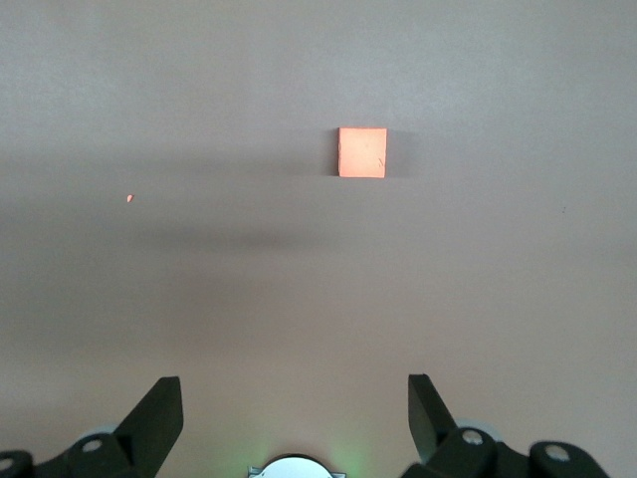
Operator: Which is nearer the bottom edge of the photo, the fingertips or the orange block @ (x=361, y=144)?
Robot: the fingertips
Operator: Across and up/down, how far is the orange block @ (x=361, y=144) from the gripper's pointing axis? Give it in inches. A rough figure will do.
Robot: right 3in; up 6in
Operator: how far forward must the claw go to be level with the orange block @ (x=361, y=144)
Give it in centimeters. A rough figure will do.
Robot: about 35cm
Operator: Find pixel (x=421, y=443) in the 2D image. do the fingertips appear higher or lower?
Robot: higher
